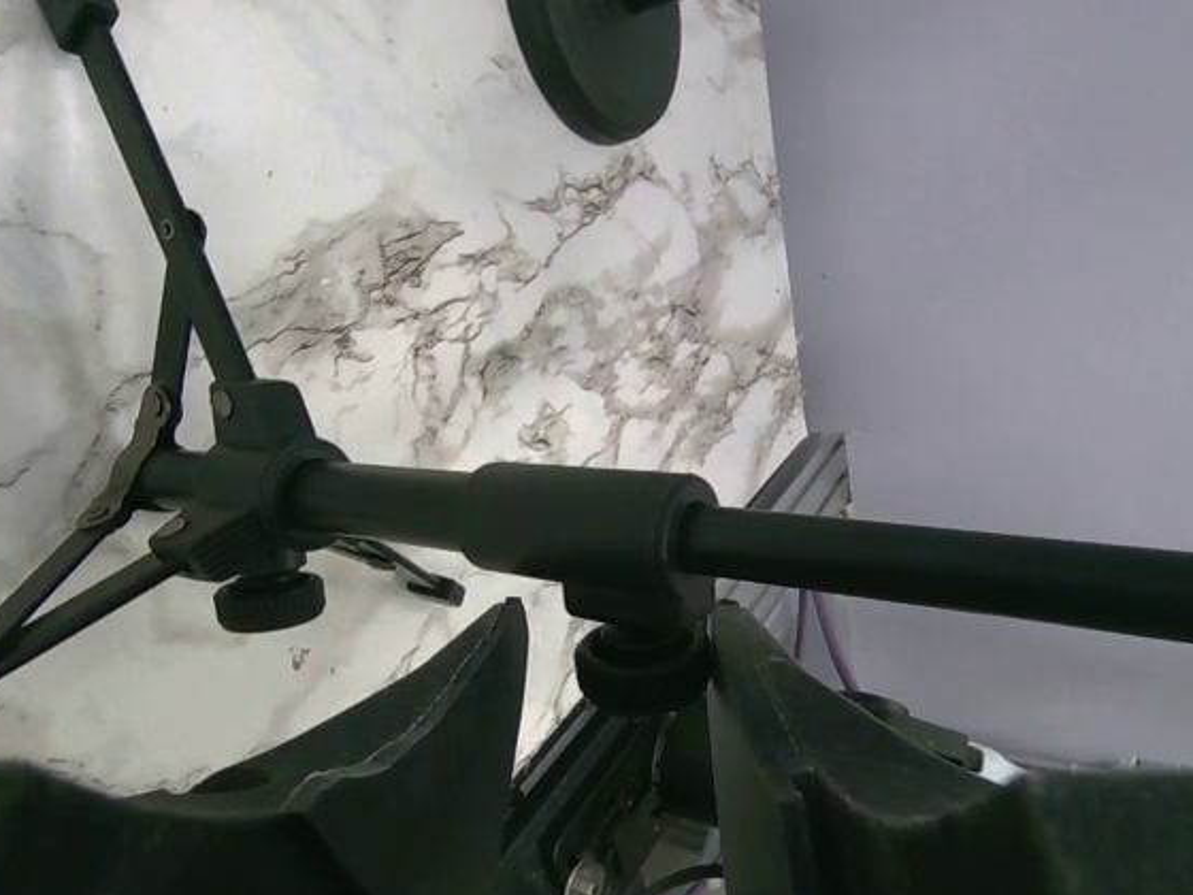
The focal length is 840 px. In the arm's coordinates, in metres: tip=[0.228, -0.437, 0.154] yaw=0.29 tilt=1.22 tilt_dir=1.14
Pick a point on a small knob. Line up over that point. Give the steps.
Small knob: at (290, 597)
Where the gripper would land: (178, 570)
Error right in the image ≈ -0.012 m, ignoring height (the point only appears right of the landing spot because of the viewpoint)
Error up in the image ≈ 0.001 m
Image right, in the arm's axes = (cos(yaw), sin(yaw)) = (cos(0.29), sin(0.29)) = (0.958, 0.286)
Image up, in the arm's axes = (-sin(yaw), cos(yaw)) = (-0.286, 0.958)
Move = error right · image right + error up · image up = -0.012 · (0.958, 0.286) + 0.001 · (-0.286, 0.958) = (-0.012, -0.002) m
Goal = tip + move = (0.228, -0.437) + (-0.012, -0.002) = (0.216, -0.439) m
Distance to move = √((-0.012)² + (-0.002)²) = 0.012 m
Lined up before the move (within 0.02 m)? 0.012 < 0.02, so yes
